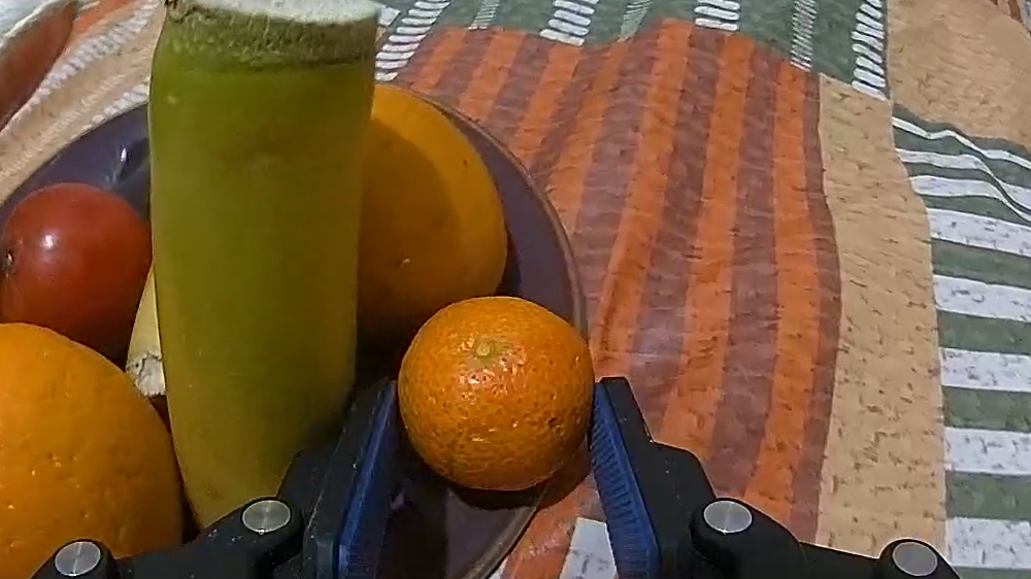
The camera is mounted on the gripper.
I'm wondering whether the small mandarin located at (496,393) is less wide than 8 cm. Yes.
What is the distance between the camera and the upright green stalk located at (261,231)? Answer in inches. 3
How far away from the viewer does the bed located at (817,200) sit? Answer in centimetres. 18
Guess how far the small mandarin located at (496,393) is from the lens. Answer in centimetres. 10
